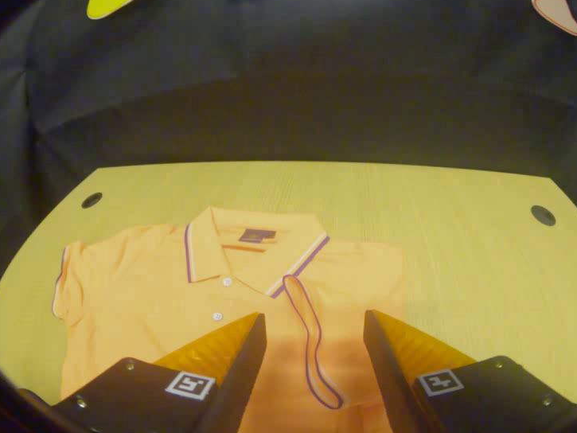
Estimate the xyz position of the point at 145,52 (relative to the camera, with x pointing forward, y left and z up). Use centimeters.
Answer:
(29.9, 26.6, 32.1)

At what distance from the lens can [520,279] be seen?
19.5 centimetres

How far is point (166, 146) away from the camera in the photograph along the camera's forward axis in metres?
0.460

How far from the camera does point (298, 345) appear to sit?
0.629 ft

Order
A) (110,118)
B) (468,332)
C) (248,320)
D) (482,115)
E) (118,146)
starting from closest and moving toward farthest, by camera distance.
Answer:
1. (248,320)
2. (468,332)
3. (482,115)
4. (110,118)
5. (118,146)

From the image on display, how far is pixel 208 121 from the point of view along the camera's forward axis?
405mm

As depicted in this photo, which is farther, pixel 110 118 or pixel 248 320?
pixel 110 118

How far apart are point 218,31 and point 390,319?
442 millimetres

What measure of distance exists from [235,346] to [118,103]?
0.539 meters

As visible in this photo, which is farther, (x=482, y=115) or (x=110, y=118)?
(x=110, y=118)

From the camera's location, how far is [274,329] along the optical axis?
0.206 meters

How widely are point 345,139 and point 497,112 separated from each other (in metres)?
0.277

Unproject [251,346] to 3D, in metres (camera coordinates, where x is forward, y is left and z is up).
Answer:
(0.114, 0.021, -0.076)

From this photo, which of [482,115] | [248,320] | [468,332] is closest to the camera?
[248,320]

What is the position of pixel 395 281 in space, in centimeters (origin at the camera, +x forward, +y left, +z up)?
(23.2, -10.6, -7.5)

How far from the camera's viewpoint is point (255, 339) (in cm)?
12.4

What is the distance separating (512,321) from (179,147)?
0.610 meters

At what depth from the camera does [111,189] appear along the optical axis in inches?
17.56

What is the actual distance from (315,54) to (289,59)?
0.039 m

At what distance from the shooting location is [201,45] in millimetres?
290

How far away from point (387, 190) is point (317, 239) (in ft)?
0.505

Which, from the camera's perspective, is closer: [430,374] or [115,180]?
[430,374]

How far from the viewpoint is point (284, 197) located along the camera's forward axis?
36.8cm
